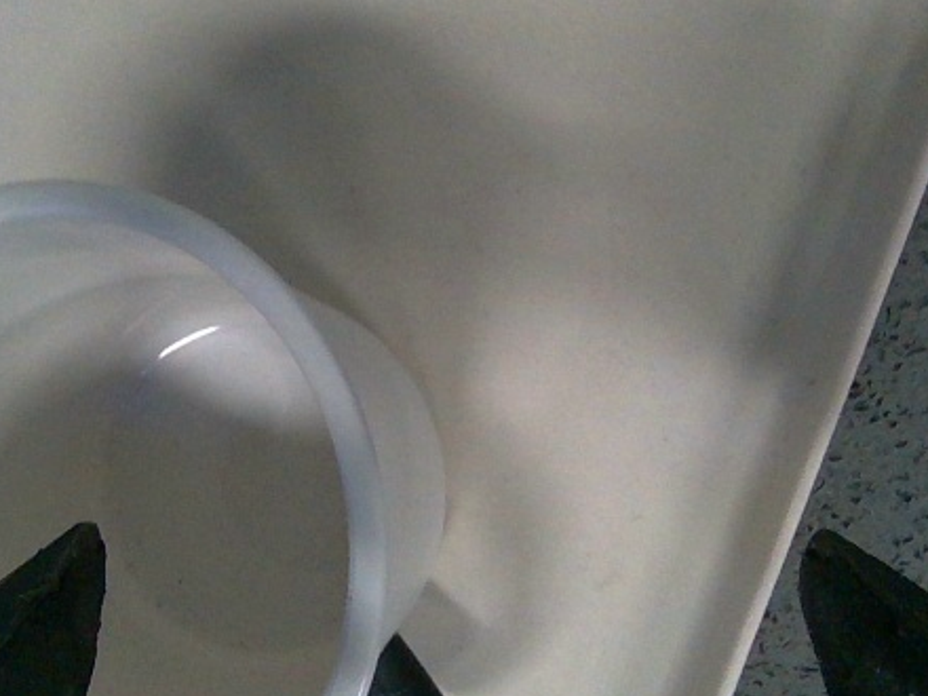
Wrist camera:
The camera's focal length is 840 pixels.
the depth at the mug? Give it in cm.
18.4 cm
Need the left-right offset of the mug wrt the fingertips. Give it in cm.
left 6.5 cm
